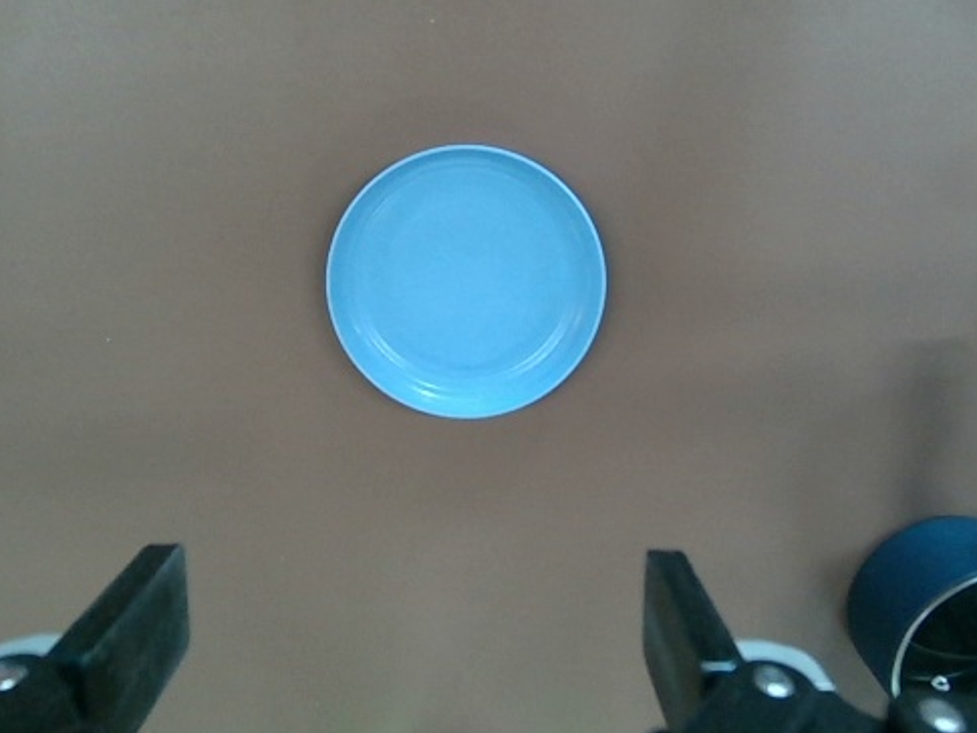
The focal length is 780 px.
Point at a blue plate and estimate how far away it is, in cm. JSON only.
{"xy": [466, 276], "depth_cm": 57.7}
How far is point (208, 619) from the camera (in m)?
0.642
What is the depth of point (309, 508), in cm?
62.2
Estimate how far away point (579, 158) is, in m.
0.566
